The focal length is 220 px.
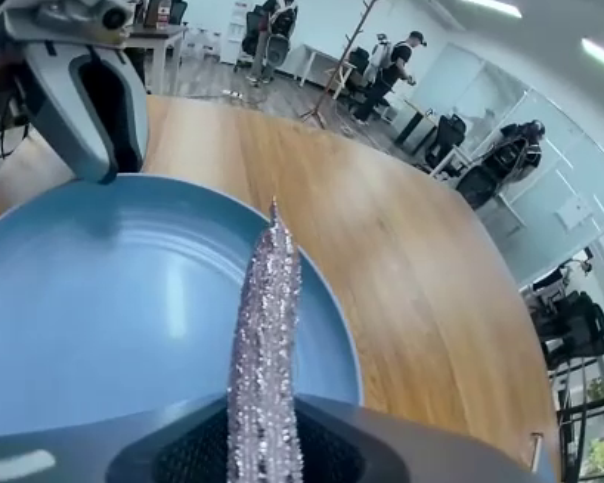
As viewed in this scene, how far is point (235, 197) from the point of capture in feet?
0.656

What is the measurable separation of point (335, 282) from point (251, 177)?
0.448 ft

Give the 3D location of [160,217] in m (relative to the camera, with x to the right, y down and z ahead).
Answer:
(-0.094, -0.019, 0.133)

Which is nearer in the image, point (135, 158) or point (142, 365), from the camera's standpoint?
point (142, 365)

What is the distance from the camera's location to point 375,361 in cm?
15.7

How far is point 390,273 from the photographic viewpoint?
0.757 feet

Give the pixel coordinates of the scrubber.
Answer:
(266, 347)

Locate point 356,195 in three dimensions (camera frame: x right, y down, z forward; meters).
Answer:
(0.073, -0.061, 0.303)

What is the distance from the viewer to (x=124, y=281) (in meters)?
0.108

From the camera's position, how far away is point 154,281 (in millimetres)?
116

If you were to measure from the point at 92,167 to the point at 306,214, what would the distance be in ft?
0.597

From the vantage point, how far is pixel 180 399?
3.31 inches

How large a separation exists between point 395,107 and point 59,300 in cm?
524.2

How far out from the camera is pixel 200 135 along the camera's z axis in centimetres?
24.9

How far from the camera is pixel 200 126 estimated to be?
0.264 metres

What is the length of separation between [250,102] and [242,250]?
273.7cm

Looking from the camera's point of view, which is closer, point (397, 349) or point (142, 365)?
point (142, 365)

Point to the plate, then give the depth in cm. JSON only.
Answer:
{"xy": [83, 319], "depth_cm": 8.3}

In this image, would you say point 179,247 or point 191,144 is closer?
point 179,247
